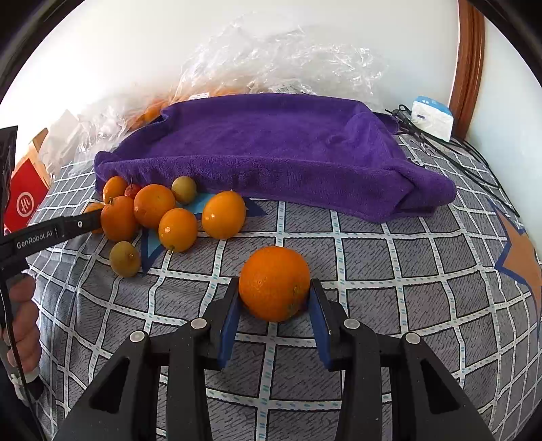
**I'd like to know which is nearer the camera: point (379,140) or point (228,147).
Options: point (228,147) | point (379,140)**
point (379,140)

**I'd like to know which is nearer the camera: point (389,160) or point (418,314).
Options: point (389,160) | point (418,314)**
point (418,314)

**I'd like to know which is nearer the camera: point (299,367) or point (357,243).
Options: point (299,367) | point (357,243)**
point (299,367)

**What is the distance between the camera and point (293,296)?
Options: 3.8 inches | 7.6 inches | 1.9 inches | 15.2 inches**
3.8 inches

